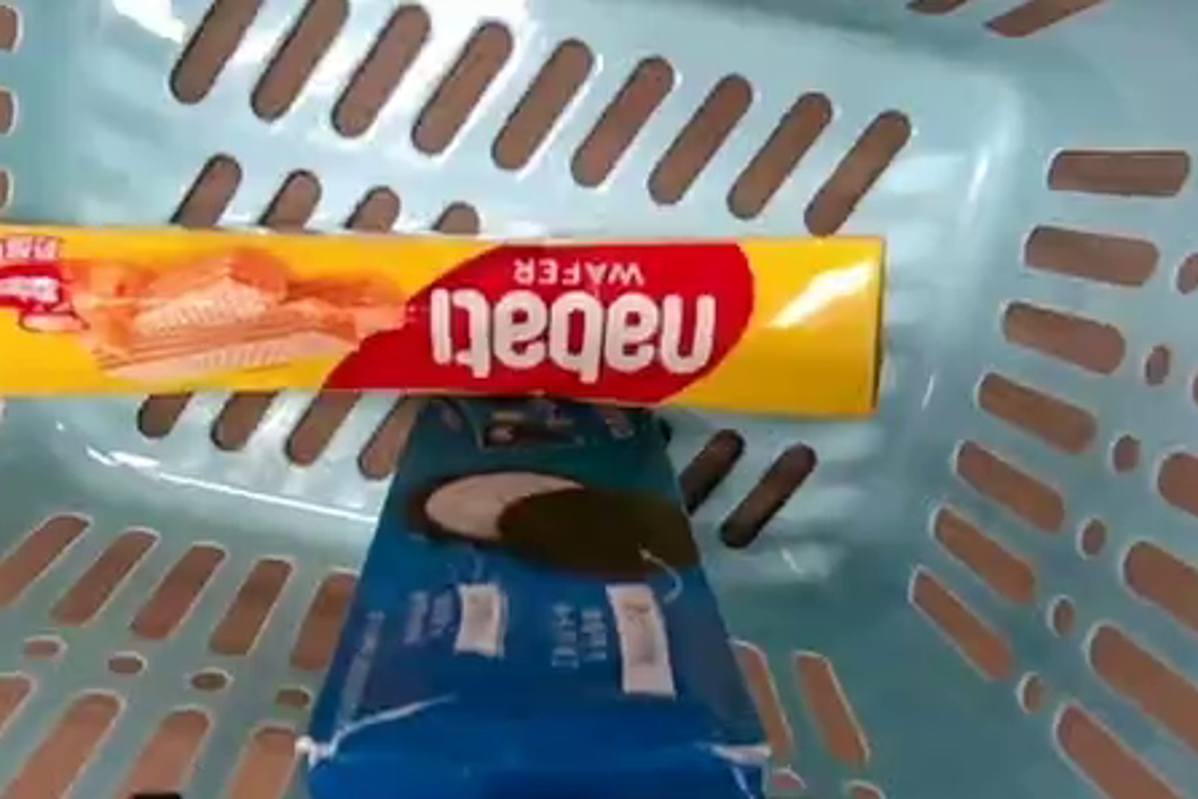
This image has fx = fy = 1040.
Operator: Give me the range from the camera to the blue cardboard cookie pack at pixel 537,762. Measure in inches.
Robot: Looks like 5.3 in.
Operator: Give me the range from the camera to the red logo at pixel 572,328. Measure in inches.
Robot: Looks like 7.7 in.
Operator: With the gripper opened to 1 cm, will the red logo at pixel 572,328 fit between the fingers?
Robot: No
